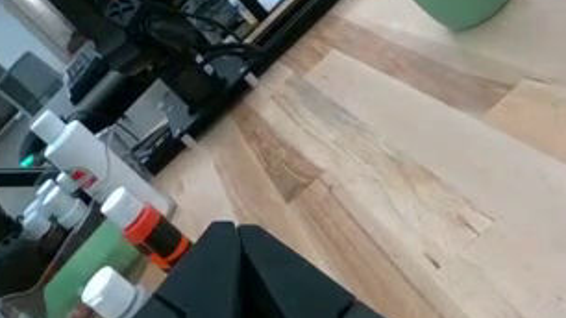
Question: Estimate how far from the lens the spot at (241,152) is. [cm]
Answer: Approximately 62.0 cm.

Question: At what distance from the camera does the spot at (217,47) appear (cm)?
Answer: It's about 76.2 cm away.

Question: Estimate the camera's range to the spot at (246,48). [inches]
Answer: 30.3 in from the camera.

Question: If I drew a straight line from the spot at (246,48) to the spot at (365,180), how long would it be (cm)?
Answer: Estimated: 38.0 cm.

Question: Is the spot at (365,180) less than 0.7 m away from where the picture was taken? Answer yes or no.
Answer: Yes

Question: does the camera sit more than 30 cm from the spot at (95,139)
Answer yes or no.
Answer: Yes

